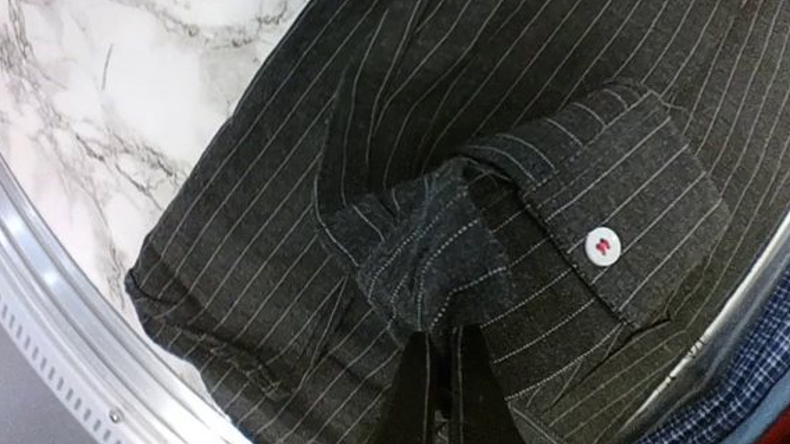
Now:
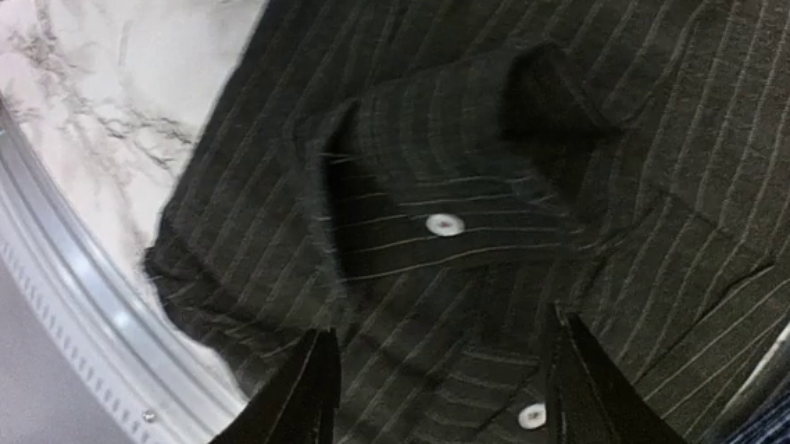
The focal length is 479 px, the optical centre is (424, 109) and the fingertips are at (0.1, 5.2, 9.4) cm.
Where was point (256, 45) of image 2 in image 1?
[252, 102]
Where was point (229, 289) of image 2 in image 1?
[212, 311]
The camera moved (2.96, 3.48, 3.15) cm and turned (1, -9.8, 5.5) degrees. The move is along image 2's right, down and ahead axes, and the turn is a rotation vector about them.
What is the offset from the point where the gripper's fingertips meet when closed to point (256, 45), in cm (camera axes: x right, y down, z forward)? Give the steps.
Match in image 1: (252, 102)
Lens distortion: small
Without the rotation = (252, 102) rotated by (-1, 9.8, -5.5) degrees = (340, 122)
Disparity in x = 340 - 256 = 84 px
Pixels from centre = 340 - 424 = -84 px
Depth = (focal length * move right - pixels from centre * move ahead) / disparity = (479 * 2.96 - (-84) * 3.15) / 84 = (1417.84 - (-264.6)) / 84 = 1682.44 / 84 = 20.0 cm
Right of the camera ≈ -7.4 cm
Down from the camera ≈ -2.8 cm
Offset = (right, down, depth) - fingertips = (-7.4, -2.8, 20.0) - (0.1, 5.2, 9.4) = (-7.5, -8.0, 10.6) cm
Would closing now pinch that exact spot? no
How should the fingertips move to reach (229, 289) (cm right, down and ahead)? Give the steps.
Match in image 1: (212, 311)
Lens distortion: too large to triangulate
Depth ≈ 20.4 cm
Right of the camera ≈ -9.3 cm
Down from the camera ≈ 8.6 cm
Offset = (right, down, depth) - fingertips = (-9.3, 8.6, 20.4) - (0.1, 5.2, 9.4) = (-9.4, 3.4, 11.0) cm
Would closing now pinch that exact spot? no
